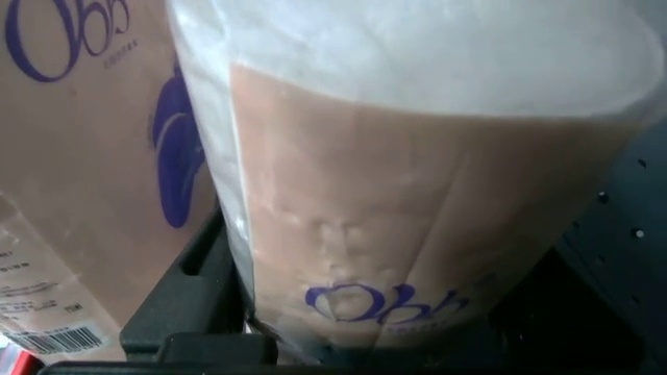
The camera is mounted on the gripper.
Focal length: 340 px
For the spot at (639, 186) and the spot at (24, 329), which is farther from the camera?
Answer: spot at (639, 186)
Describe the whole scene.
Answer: A white and tan plastic-wrapped pack with purple lettering fills the middle of the view, with black gripper parts around its lower end. To the left is another tan pack with purple lettering, a purple design and a barcode. A dark surface with small holes is visible on the right.
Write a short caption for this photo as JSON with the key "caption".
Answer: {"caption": "Close-up of a white and tan plastic-wrapped pack with purple lettering, beside a similar tan pack"}
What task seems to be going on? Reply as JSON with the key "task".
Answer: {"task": "gripping or picking up a plastic-wrapped pack"}
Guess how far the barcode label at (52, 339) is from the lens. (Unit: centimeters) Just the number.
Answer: 12.1
